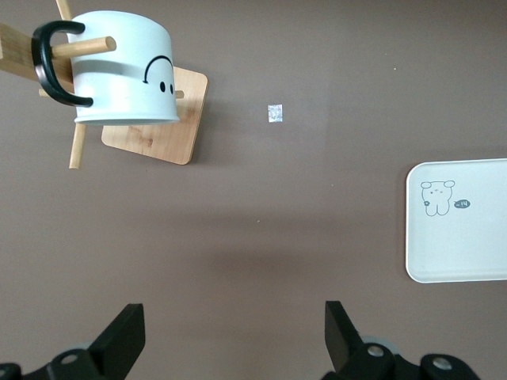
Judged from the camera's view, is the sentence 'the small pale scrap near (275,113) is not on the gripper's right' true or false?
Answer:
False
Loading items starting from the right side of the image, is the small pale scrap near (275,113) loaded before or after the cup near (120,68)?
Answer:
Before
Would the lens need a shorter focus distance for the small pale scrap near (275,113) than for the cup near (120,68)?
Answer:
No
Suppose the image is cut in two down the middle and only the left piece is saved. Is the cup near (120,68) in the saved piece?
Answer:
Yes
